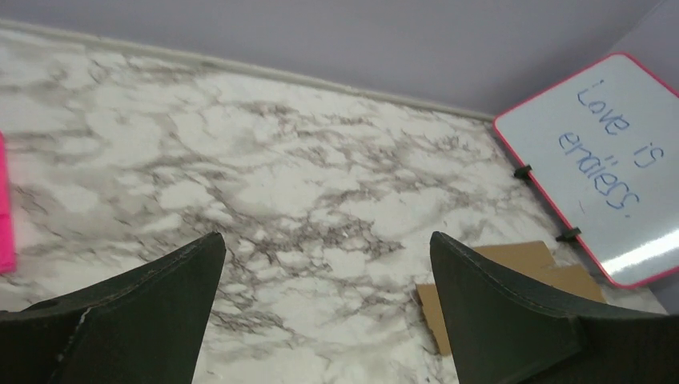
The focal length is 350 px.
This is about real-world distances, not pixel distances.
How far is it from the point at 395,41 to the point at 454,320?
60.9 centimetres

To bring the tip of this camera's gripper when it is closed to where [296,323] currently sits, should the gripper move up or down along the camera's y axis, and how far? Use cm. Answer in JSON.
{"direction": "down", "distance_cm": 11.5}

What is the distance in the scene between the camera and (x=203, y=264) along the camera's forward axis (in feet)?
0.41

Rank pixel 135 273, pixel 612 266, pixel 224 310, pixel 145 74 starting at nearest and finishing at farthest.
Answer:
pixel 135 273 < pixel 224 310 < pixel 145 74 < pixel 612 266

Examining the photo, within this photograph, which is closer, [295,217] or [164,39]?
[295,217]

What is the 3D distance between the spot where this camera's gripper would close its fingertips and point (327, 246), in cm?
29.1

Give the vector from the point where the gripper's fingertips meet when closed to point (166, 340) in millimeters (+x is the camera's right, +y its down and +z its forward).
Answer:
(-44, 23, -50)

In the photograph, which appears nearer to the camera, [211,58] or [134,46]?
[134,46]

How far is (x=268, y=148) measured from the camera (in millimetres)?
497

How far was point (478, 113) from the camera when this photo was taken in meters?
0.84

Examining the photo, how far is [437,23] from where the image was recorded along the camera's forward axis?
0.62 metres

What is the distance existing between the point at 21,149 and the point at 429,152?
22.85 inches

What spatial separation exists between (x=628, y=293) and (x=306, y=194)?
2.084 feet

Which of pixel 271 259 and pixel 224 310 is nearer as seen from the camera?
pixel 224 310

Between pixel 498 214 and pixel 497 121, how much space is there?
0.27 metres

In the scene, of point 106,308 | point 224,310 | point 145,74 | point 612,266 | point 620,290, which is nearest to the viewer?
point 106,308

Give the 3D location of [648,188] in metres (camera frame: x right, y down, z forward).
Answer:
(0.548, -0.014, 0.614)

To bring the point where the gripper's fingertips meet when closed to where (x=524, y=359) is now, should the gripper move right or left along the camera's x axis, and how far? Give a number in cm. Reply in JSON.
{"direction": "right", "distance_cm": 4.6}

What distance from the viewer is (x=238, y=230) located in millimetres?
401

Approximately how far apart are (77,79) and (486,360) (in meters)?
0.54

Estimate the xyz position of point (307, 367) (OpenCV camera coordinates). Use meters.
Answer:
(-0.035, 0.170, 0.342)

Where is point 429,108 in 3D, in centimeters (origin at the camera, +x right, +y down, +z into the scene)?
(18.9, -19.1, 75.4)

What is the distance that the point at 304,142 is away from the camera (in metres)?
0.53

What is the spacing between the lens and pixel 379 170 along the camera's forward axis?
0.57 metres

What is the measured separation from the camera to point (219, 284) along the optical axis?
35.6cm

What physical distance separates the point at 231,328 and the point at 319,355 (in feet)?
0.31

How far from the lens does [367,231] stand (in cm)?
47.7
